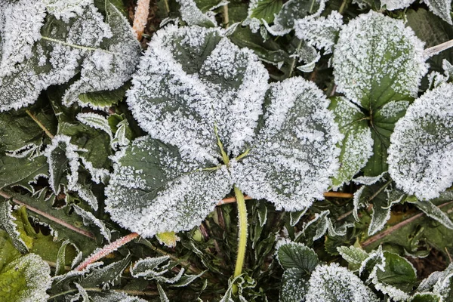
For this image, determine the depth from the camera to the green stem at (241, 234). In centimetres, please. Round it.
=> roughly 32 centimeters
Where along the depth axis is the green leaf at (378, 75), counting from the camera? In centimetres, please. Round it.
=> roughly 31 centimeters
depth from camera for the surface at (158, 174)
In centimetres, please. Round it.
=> roughly 31 centimeters
